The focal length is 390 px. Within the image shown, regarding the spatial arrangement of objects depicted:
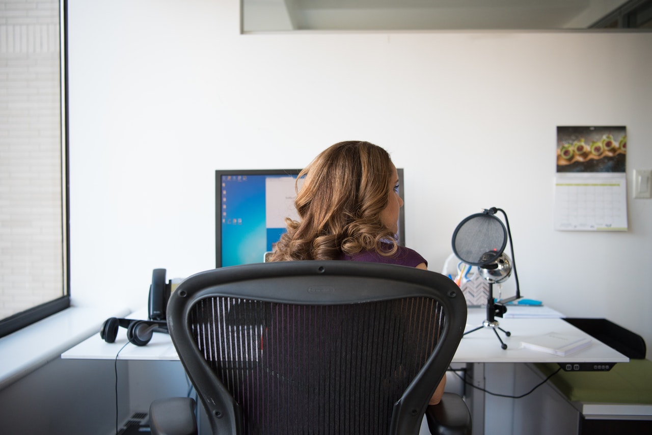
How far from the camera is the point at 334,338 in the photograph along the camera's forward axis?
24.2 inches

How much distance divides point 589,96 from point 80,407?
8.83 feet

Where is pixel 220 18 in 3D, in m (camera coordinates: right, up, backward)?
(-0.50, 0.95, -1.83)

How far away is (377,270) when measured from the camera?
22.5 inches

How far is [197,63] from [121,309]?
1231mm

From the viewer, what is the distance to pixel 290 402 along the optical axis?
0.65 m

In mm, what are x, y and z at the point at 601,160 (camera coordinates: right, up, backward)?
(1300, 270, -1818)

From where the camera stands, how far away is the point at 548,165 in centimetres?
184

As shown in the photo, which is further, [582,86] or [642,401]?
[582,86]

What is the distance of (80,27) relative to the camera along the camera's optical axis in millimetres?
1854

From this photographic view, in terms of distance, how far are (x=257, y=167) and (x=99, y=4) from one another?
1.09 m

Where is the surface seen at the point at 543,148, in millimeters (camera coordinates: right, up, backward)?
(1037, 329, -1842)

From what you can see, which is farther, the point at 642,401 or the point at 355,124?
the point at 355,124

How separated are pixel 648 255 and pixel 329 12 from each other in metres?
1.92

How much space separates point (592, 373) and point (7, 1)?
9.03ft

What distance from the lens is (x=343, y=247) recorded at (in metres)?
0.82

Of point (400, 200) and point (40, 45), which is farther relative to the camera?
point (40, 45)

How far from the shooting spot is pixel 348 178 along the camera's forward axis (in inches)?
35.5

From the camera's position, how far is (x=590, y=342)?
129 centimetres

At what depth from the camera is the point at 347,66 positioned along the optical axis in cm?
184

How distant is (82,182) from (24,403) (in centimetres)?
98
